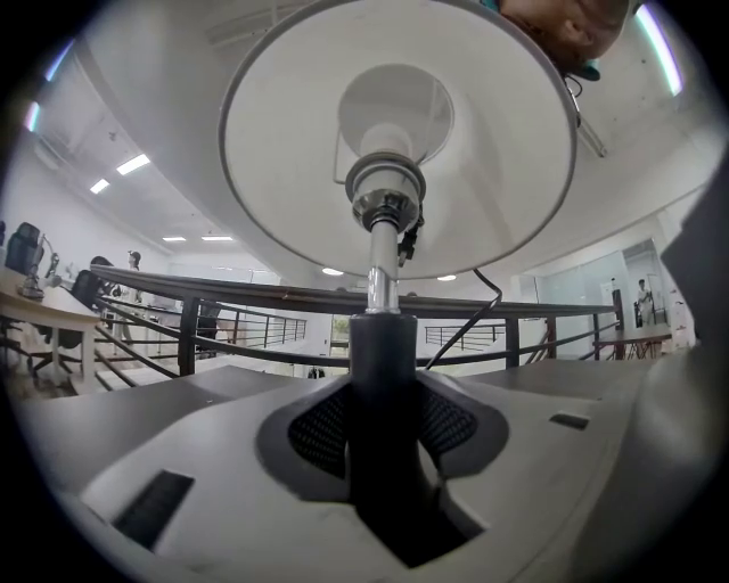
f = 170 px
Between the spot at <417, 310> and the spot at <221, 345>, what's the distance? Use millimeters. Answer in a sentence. They're about 765 mm apart.
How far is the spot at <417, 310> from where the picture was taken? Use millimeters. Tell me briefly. Close to 592 mm.
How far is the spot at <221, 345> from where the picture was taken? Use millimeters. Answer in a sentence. It's about 531 mm away.
